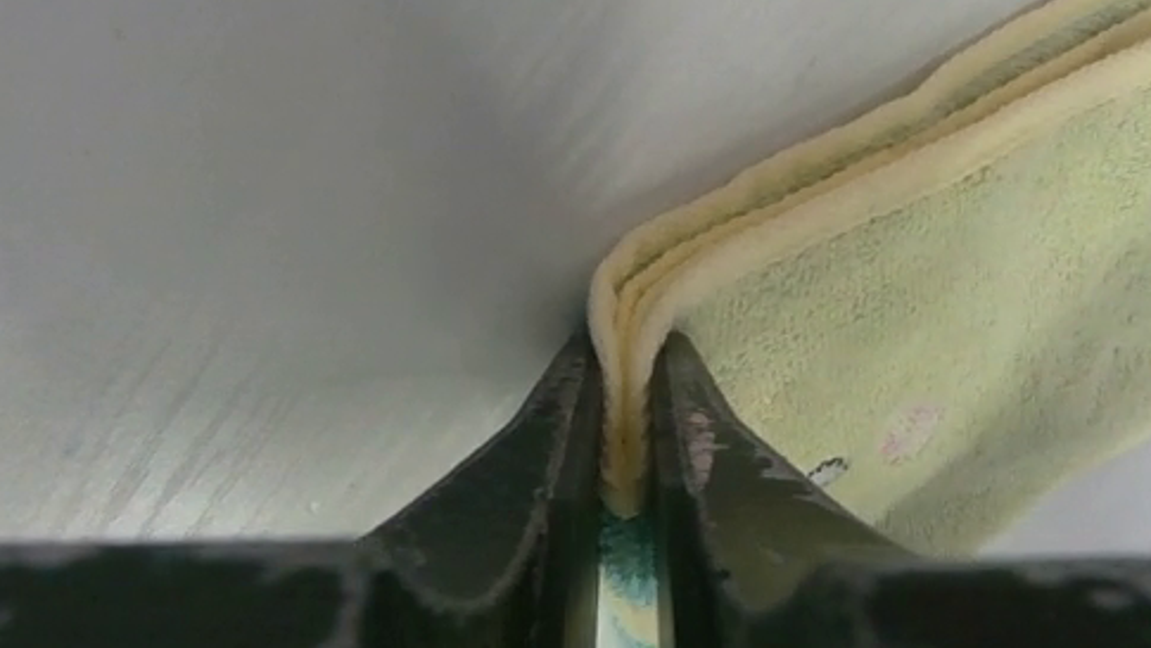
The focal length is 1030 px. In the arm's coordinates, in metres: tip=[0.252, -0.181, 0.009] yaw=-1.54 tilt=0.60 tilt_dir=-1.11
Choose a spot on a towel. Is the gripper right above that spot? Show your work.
Towel: pixel (995, 274)
Going straight down, the gripper lands at: (610, 340)
Offset right in the image: about 0.071 m
Offset up in the image: about -0.010 m, after correcting for the viewing angle (in raw pixels, the point is above the landing spot)
Image right, in the arm's axes = (cos(yaw), sin(yaw)) = (cos(-1.54), sin(-1.54)) = (0.031, -1.000)
Image up, in the arm's axes = (-sin(yaw), cos(yaw)) = (1.000, 0.031)
Move = offset right * image right + offset up * image up = 0.071 * (0.031, -1.000) + (-0.010) * (1.000, 0.031) = (-0.008, -0.071) m
Target = tip + move = (0.252, -0.181) + (-0.008, -0.071) = (0.244, -0.252) m
Distance to move = sqrt((-0.008)^2 + (-0.071)^2) = 0.071 m
Lined up (within 0.02 m)? 0.071 >= 0.02, so no
